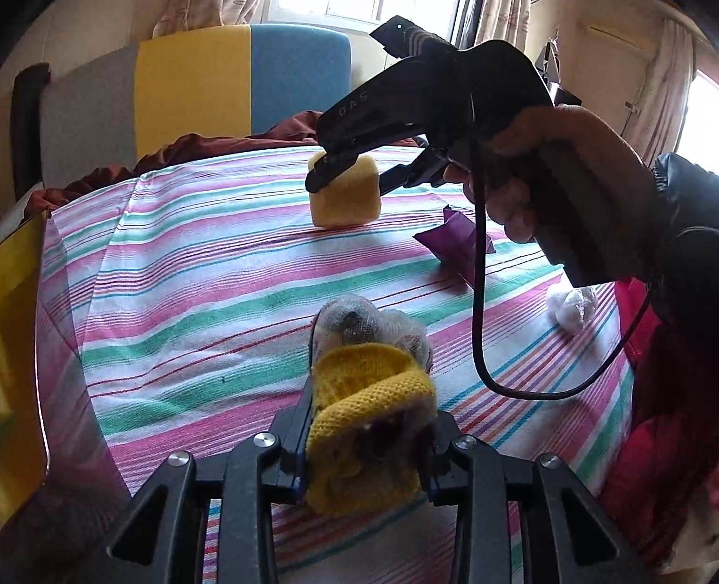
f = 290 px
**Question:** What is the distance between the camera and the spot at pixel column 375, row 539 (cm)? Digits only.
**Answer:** 7.7

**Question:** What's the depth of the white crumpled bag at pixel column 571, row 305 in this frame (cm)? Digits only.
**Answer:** 16.9

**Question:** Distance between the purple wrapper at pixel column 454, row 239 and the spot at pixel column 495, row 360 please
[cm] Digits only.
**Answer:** 9.0

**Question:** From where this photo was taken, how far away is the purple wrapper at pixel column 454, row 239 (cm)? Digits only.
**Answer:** 19.7

